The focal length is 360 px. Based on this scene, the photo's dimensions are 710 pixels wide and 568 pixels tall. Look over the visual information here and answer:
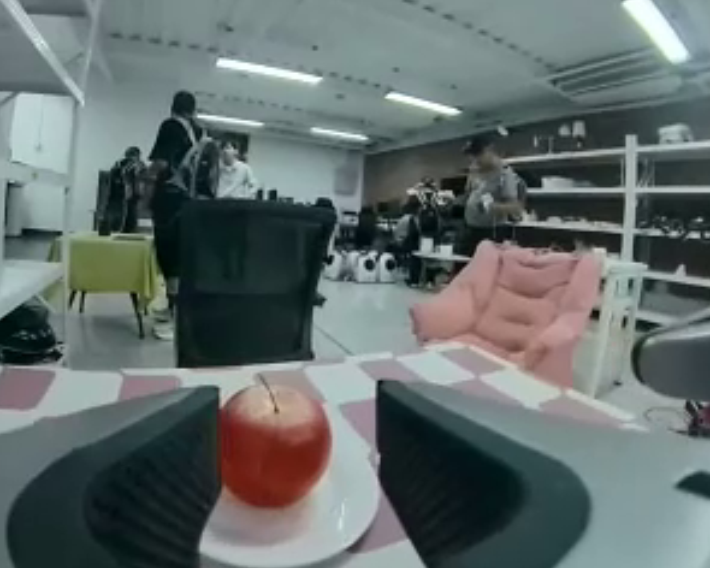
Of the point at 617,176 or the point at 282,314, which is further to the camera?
the point at 617,176

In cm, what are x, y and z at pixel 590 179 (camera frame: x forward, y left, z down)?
(402.1, -292.9, -117.0)

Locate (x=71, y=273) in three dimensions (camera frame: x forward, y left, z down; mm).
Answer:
(1789, 1681, -4)

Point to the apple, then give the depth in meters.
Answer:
(273, 444), 0.207 meters

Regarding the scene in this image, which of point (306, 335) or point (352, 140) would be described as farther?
point (352, 140)

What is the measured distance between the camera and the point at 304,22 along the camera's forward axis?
2.891 metres

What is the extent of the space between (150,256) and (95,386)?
6.541 feet

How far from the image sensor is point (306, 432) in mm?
214

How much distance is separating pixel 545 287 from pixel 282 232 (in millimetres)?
1225

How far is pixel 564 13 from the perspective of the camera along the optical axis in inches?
96.53

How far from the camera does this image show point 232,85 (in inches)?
160.40

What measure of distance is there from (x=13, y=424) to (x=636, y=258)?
4.887 m

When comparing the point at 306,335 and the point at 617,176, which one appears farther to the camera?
the point at 617,176

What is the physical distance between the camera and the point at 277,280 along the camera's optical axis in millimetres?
1166

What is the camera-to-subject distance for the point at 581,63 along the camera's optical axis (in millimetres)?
3372

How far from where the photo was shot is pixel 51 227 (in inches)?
142.26

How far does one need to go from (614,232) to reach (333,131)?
3.732m

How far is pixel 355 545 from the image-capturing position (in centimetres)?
20.4
